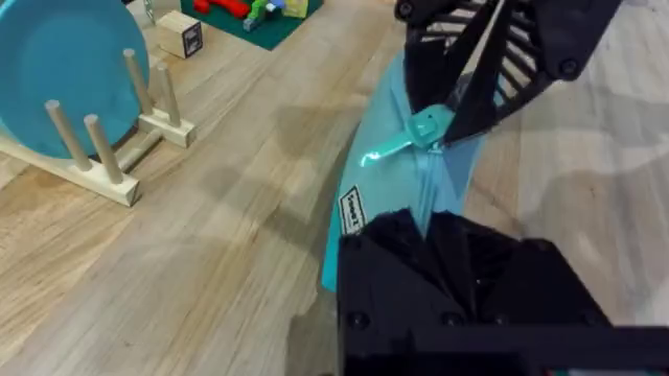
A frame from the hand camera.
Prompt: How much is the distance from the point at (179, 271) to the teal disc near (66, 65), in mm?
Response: Best guess: 148 millimetres.

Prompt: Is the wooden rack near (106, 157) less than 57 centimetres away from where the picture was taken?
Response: Yes.

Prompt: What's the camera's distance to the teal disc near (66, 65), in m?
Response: That's 0.238 metres.

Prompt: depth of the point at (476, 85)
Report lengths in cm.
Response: Close to 18.6 centimetres.

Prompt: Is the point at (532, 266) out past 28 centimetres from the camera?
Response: No.

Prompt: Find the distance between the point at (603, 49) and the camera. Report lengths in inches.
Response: That's 22.3 inches.

